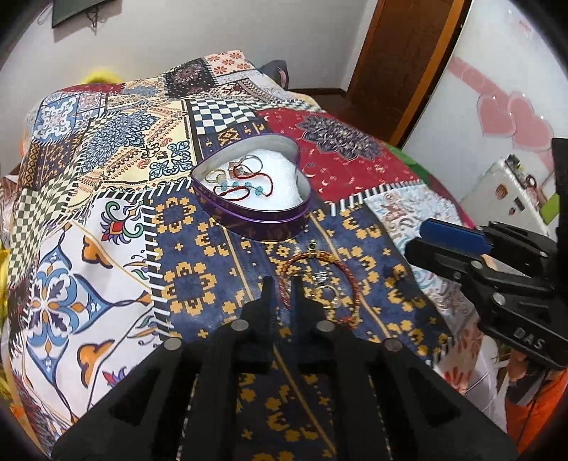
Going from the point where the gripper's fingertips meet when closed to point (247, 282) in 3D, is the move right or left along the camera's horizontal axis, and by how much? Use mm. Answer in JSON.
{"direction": "left", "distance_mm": 26}

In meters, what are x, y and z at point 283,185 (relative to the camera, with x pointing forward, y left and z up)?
(0.176, 0.001, 0.036)

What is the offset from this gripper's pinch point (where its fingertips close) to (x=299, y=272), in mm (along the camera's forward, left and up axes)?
(26, -11, 3)

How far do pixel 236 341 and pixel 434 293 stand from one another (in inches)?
6.40

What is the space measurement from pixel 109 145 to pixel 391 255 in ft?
1.126

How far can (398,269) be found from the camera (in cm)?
15.7

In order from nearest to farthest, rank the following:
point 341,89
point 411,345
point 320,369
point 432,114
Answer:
point 320,369, point 411,345, point 432,114, point 341,89

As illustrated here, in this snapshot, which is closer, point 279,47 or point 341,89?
point 279,47

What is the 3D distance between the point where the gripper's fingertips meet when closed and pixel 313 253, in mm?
43

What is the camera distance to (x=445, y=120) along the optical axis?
0.738 m

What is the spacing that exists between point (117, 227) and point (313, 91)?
203.9 cm

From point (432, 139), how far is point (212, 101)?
1057 millimetres

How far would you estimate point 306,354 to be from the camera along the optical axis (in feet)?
0.220

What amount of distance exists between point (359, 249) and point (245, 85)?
0.530 meters

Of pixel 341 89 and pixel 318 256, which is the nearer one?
pixel 318 256

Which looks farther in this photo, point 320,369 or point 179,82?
point 179,82

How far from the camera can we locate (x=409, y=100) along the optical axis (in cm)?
125.7

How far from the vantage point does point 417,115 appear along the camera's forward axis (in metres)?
0.857

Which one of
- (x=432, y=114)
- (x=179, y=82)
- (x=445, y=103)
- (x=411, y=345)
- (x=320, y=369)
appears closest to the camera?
(x=320, y=369)

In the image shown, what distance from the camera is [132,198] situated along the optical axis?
172 mm

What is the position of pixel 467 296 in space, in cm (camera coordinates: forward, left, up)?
(7.7, -9.2, -3.4)

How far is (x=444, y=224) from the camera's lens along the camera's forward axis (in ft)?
0.386

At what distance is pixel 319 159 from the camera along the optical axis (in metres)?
0.226

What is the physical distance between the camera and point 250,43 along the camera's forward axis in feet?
3.376

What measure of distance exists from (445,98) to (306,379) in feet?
3.870

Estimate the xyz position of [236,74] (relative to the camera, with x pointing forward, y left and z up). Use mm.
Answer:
(501, 140, 444)

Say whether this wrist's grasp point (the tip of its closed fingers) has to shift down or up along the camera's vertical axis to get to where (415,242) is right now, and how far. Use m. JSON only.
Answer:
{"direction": "up", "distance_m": 0.027}
